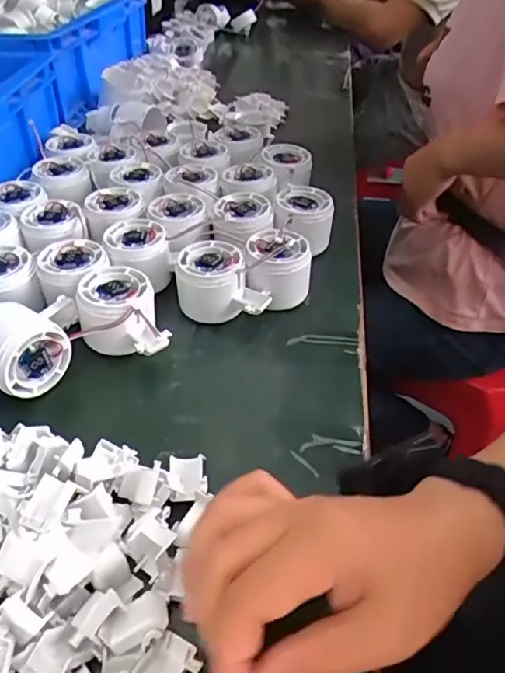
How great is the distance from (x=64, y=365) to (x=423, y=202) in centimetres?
50.4

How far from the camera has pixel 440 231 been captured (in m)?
0.770

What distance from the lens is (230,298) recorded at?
17.61 inches

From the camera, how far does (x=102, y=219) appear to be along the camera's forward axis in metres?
0.507

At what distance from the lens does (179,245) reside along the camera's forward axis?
0.496m

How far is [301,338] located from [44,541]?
0.818 ft

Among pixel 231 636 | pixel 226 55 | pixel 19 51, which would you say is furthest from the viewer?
pixel 226 55

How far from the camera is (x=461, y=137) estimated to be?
60.2cm

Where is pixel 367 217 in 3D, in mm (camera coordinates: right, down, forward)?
(194, -202, 918)

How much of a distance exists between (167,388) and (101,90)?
0.526 meters

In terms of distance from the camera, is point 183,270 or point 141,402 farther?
point 183,270

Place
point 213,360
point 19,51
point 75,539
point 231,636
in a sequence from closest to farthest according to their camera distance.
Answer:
point 231,636 < point 75,539 < point 213,360 < point 19,51

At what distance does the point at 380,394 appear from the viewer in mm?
888

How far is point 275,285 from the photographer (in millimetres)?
461

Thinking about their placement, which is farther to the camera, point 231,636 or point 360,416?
point 360,416

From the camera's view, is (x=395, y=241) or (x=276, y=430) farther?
(x=395, y=241)

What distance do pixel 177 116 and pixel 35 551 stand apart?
2.243 feet

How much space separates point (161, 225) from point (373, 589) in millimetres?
360

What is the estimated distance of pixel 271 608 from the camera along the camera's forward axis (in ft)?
0.705

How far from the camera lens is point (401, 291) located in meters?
0.817

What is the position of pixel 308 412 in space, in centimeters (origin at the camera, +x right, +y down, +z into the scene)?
(4.1, 5.5, 39.3)

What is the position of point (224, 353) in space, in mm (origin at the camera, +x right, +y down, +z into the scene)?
(-22, 13, 436)

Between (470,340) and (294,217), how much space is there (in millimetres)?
398
